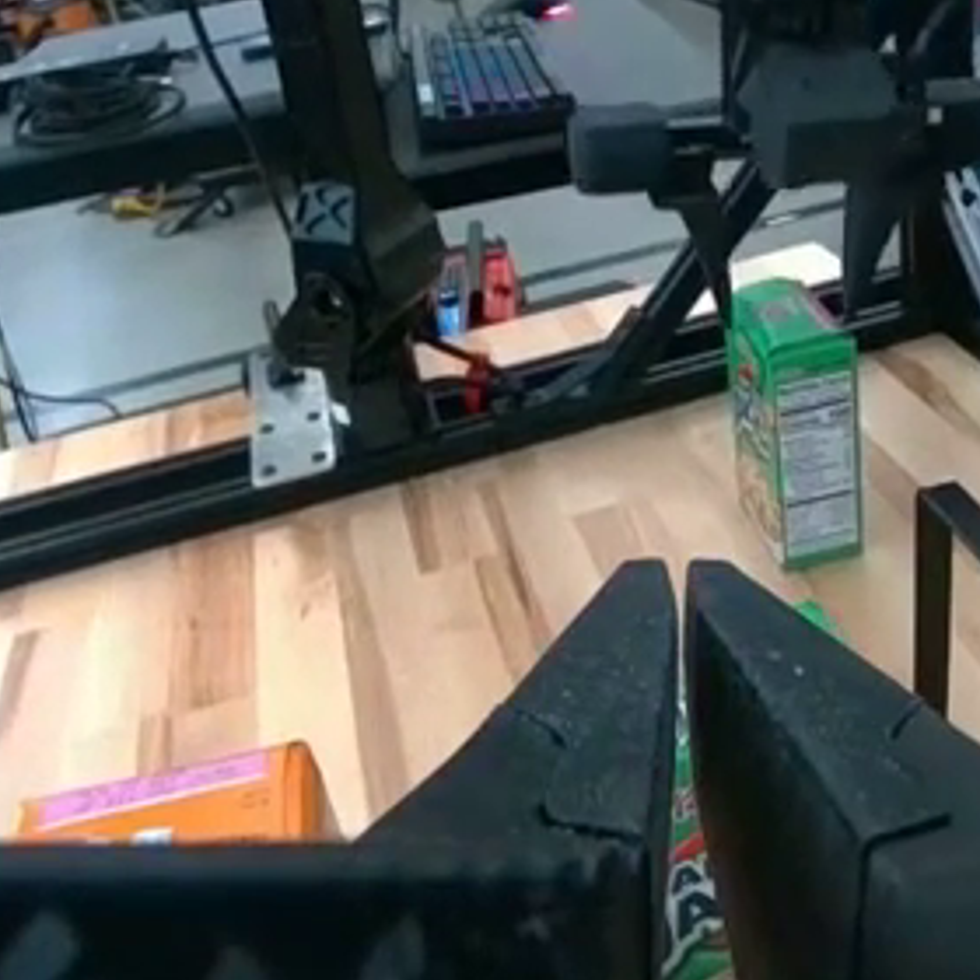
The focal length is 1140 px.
- What is the real-world size of the green cereal box at (x=792, y=358) at its longest in millimetres? Tell me briefly.
- I'd guess 137 mm.
- What's the range from the camera to the green cereal box at (x=792, y=358) in millimetres? Tell me briefly.
- Its depth is about 501 mm.
